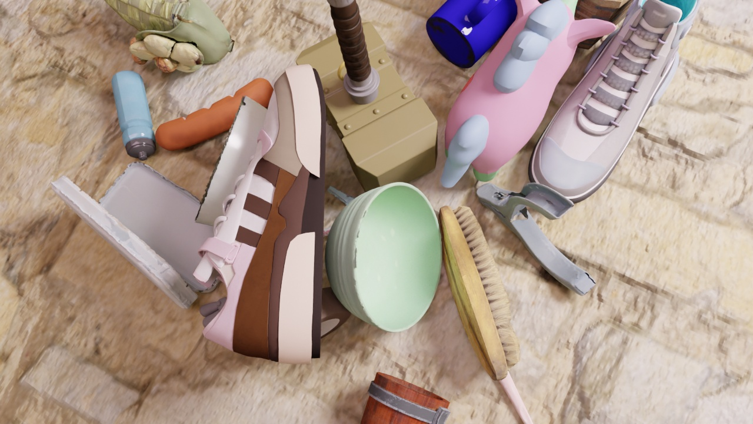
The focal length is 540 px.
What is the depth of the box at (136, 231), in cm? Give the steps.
Edges: (60, 177), (196, 299)
Real span across the line of sight ≈ 21.3 cm
Span in pixels = √((196 - 60)² + (299 - 177)²) = 183 px
Distance from the camera = focal length × real span / span in pixels = 540 × 21.3 / 183 = 62.9 cm
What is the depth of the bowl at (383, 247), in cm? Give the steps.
Edges: (389, 183), (388, 331)
Real span across the line of sight ≈ 15.5 cm
Span in pixels = √((389 - 388)² + (331 - 183)²) = 148 px
Distance from the camera = focal length × real span / span in pixels = 540 × 15.5 / 148 = 56.6 cm
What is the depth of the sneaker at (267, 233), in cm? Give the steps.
Edges: (286, 68), (284, 363)
Real span across the line of sight ≈ 28.2 cm
Span in pixels = √((286 - 284)² + (363 - 68)²) = 295 px
Distance from the camera = focal length × real span / span in pixels = 540 × 28.2 / 295 = 51.6 cm
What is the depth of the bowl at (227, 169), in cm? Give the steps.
Edges: (257, 103), (208, 225)
Real span across the line of sight ≈ 15.2 cm
Span in pixels = √((257 - 208)² + (225 - 103)²) = 131 px
Distance from the camera = focal length × real span / span in pixels = 540 × 15.2 / 131 = 62.7 cm
